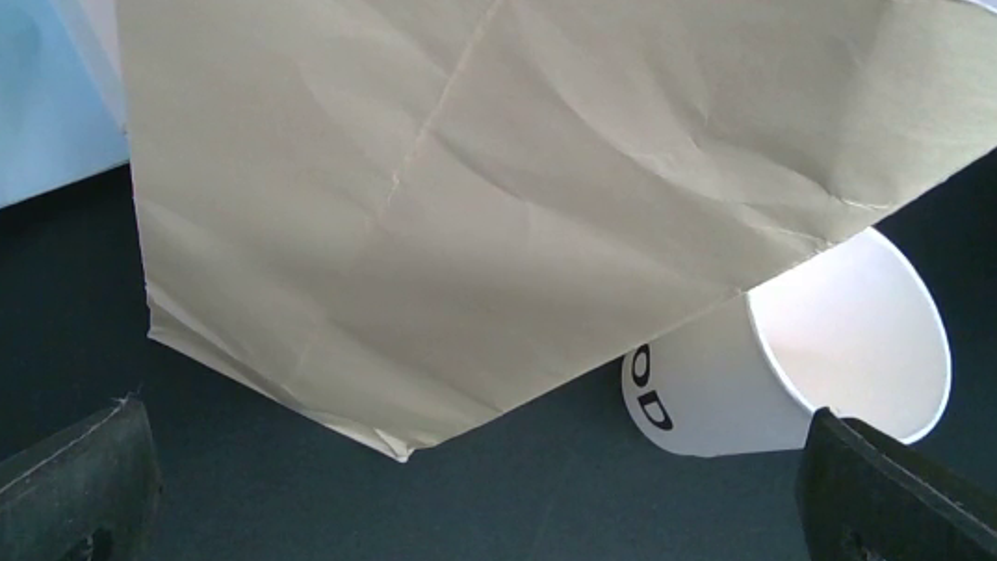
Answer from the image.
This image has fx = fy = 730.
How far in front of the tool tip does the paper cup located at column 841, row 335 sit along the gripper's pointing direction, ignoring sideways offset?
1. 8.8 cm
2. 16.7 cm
2

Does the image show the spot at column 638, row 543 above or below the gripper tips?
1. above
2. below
2

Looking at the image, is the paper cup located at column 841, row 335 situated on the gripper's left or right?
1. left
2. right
2

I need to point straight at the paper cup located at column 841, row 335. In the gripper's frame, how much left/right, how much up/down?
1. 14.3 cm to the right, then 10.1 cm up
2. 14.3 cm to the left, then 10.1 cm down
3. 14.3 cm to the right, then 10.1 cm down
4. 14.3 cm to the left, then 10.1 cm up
3

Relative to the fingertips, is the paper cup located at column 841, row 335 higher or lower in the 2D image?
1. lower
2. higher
2

